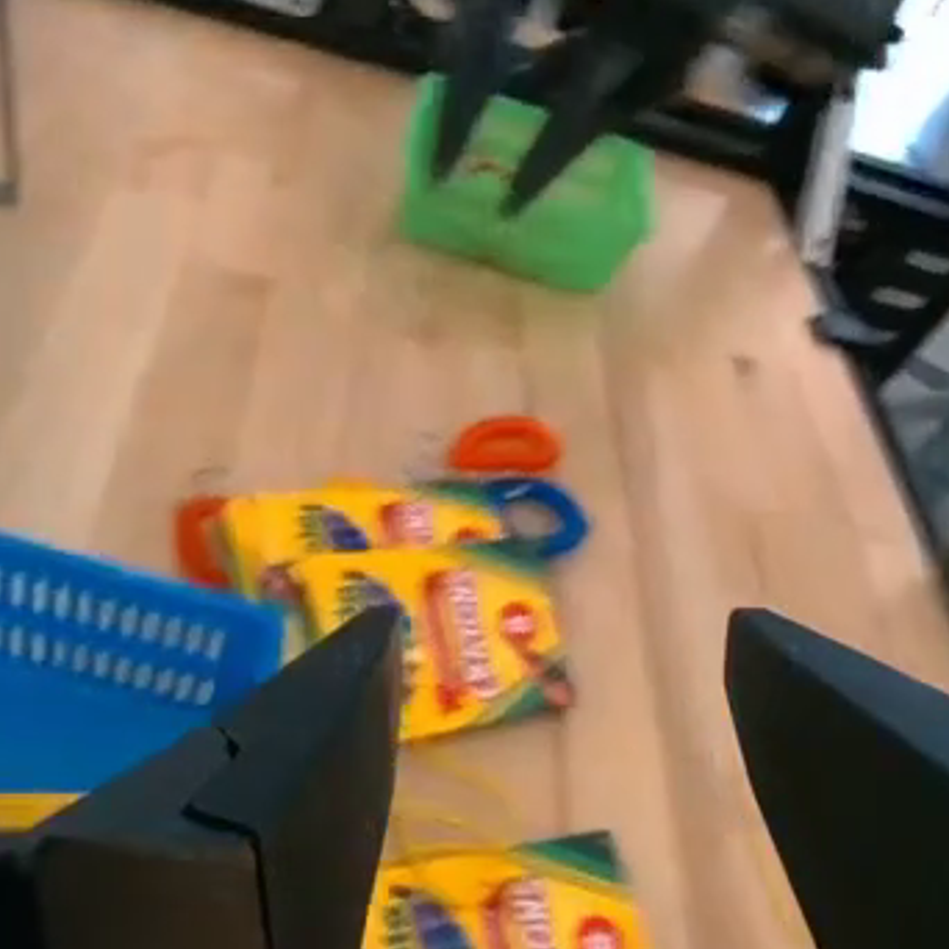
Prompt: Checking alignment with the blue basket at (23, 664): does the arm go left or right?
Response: Left

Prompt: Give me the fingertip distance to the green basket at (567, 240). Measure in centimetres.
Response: 44.5 cm

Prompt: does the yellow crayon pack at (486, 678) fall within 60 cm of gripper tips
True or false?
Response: True

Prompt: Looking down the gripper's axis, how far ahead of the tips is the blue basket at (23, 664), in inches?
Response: 6.5 in

